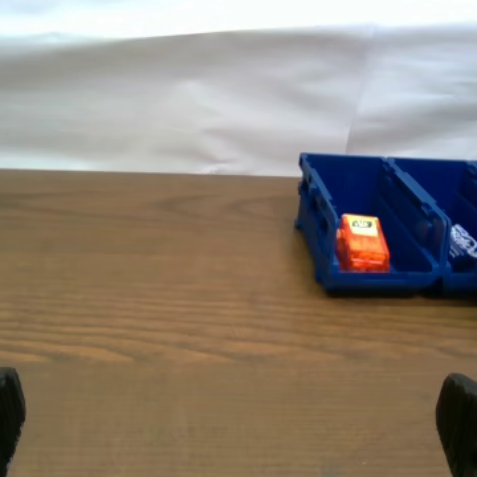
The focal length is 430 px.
From the fingertips, the distance to the blue-and-white wrapped candy at pixel [465, 244] comes to 0.406 m.
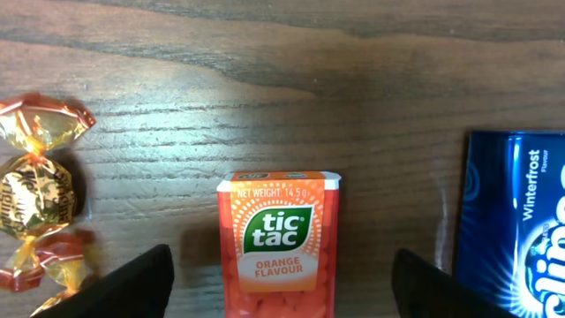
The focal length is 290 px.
From the fingertips, the distance to the blue gum pack at pixel [516, 222] comes to 0.074 m.
